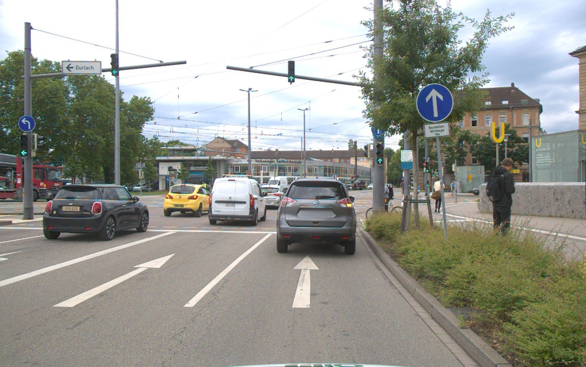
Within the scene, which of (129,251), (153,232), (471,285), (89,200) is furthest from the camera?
(153,232)

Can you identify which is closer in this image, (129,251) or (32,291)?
(32,291)

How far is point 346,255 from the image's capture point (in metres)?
11.0

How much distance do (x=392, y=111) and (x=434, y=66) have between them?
1.35m

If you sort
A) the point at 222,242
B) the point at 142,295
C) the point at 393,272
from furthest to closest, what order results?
the point at 222,242 → the point at 393,272 → the point at 142,295

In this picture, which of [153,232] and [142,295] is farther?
[153,232]

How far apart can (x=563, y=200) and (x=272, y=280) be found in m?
16.8

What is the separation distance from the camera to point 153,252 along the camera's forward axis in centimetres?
1101

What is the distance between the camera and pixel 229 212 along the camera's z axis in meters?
17.9

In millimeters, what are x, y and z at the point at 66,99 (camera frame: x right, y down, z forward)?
(-35803, -11938, 76167)

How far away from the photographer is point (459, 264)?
21.3 ft

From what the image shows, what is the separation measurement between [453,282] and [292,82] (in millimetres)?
14510

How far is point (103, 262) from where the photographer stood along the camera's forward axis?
9558 mm

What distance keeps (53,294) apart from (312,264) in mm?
4755

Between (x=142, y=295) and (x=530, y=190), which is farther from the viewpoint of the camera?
(x=530, y=190)

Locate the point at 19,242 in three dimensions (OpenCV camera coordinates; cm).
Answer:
(-684, 146, 1210)

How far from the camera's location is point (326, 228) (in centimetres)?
1029

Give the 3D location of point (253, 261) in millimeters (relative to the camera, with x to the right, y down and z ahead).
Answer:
(-898, 1564, 9977)

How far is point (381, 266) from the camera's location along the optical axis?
9.57 metres

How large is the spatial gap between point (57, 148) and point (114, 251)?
72.8 m

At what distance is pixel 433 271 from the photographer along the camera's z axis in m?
7.24

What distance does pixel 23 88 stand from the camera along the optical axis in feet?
219

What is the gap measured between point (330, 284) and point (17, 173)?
137 ft
